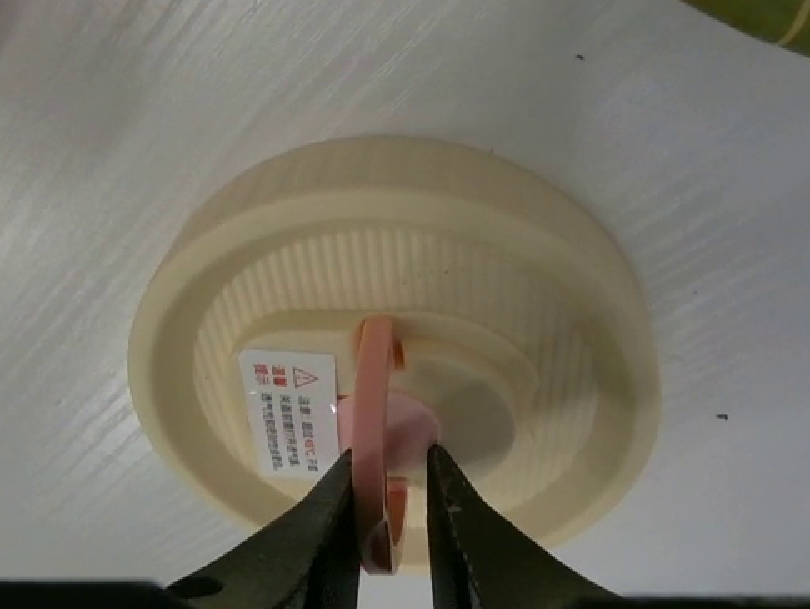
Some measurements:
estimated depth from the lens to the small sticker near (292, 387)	0.136 m
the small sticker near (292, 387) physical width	0.020 m
